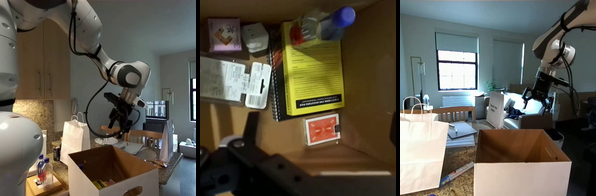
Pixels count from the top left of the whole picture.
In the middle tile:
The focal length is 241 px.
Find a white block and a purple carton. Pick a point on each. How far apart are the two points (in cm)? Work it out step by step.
White block: pixel (255, 38), depth ≈ 49.6 cm
Purple carton: pixel (223, 34), depth ≈ 46.8 cm
Gap across the image ≈ 5.7 cm
Depth gap = 49.6 − 46.8 = 2.8 cm
Total distance = √(gap across the image² + depth gap²) = √(5.7² + 2.8²) = 6.4 cm
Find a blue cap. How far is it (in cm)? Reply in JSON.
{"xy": [345, 17], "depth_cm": 37.2}
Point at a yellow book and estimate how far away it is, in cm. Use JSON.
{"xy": [313, 74], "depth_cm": 56.2}
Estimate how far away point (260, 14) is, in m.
0.47
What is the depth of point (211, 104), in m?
0.53
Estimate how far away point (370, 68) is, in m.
0.49
